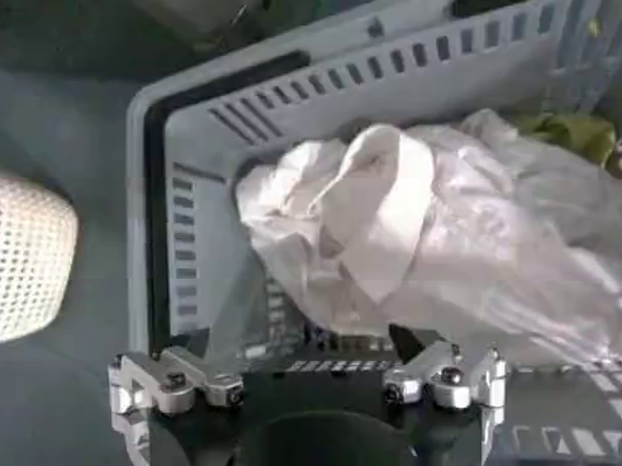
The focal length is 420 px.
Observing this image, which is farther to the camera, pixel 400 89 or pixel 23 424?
pixel 23 424

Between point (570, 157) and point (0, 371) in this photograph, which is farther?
point (0, 371)

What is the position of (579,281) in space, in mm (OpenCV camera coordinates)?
(202, 37, 327)

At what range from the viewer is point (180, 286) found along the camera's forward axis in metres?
0.346

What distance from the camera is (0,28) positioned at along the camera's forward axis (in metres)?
0.802

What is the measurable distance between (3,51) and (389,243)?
88.9 cm

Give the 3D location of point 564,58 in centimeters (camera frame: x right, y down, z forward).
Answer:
(18.3, -12.6, 31.5)

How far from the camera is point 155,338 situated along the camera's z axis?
316 mm

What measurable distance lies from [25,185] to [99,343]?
0.828 feet

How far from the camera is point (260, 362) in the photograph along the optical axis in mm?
422

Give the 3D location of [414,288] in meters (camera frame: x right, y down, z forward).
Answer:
(0.088, 0.047, 0.364)

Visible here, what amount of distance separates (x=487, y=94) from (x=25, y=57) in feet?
2.732

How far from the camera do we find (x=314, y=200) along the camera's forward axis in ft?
1.279

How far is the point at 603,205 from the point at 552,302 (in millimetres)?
84

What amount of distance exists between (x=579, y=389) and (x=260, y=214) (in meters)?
0.298

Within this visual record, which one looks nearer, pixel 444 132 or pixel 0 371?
pixel 444 132

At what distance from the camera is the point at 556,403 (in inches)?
11.87

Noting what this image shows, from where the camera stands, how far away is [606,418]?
28.3 cm

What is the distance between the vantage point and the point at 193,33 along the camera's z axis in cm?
40.1

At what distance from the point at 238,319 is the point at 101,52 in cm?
55.2

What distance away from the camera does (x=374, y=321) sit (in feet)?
1.296
